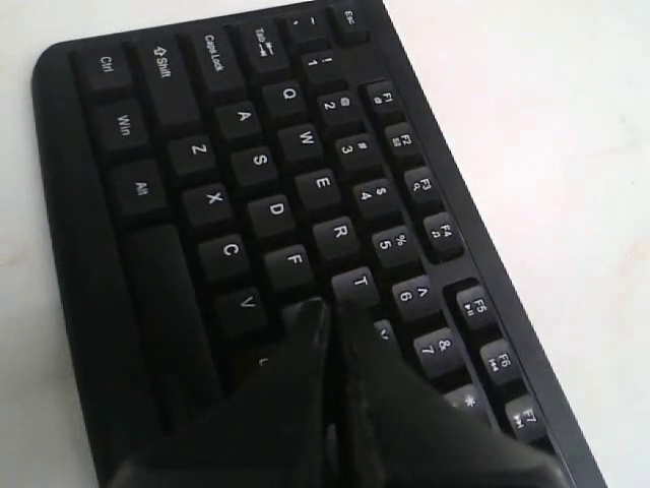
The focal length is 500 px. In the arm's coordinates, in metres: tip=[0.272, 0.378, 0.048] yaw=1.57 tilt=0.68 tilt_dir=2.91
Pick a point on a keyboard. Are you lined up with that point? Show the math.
Keyboard: pixel (249, 165)
Spot straight below the gripper: (301, 368)
Gap right in the image ≈ -0.021 m
Gap up in the image ≈ 0.068 m
Image right, in the arm's axes = (cos(yaw), sin(yaw)) = (cos(1.57), sin(1.57)) = (0.001, 1.000)
Image up, in the arm's axes = (-sin(yaw), cos(yaw)) = (-1.000, 0.001)
Move = gap right * image right + gap up * image up = -0.021 * (0.001, 1.000) + 0.068 * (-1.000, 0.001) = (-0.068, -0.021) m
Goal = tip + move = (0.272, 0.378) + (-0.068, -0.021) = (0.204, 0.357) m
Distance to move = sqrt((-0.068)^2 + (-0.021)^2) = 0.071 m
Lined up (within 0.02 m)? 0.071 >= 0.02, so no
